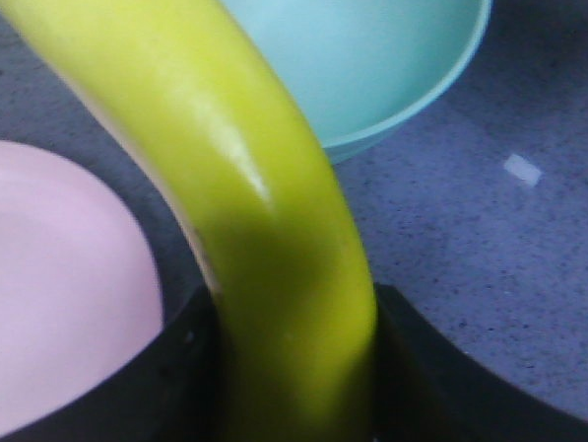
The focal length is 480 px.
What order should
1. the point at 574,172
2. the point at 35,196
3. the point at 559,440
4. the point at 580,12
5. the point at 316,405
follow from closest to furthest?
the point at 559,440 → the point at 316,405 → the point at 35,196 → the point at 574,172 → the point at 580,12

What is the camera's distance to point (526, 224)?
294 mm

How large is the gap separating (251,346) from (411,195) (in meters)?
0.224

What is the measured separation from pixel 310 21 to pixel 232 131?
0.255 meters

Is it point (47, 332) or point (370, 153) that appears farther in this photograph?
point (370, 153)

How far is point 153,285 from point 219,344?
14.5cm

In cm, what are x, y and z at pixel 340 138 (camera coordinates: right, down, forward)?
(1.9, -3.4, 20.0)

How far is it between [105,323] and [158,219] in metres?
0.061

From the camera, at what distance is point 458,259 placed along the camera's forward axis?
281 millimetres

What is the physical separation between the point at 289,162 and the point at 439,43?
188 millimetres

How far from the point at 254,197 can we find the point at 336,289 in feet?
0.078

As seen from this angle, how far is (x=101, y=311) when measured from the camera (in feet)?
0.792

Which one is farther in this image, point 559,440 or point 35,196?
point 35,196

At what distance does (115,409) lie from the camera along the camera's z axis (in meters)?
0.070

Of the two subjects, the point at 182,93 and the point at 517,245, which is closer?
the point at 182,93

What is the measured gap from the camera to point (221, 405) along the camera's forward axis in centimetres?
6.6

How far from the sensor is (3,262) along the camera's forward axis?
0.812 feet

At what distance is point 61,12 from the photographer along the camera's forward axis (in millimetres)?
77

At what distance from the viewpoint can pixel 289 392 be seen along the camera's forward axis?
87 millimetres

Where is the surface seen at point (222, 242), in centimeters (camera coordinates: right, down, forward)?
(-1.3, 0.4, 8.8)

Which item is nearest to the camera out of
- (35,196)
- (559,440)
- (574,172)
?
(559,440)

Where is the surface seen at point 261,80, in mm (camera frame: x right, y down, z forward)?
(-6, -25, 85)

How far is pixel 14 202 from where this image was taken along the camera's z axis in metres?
0.255
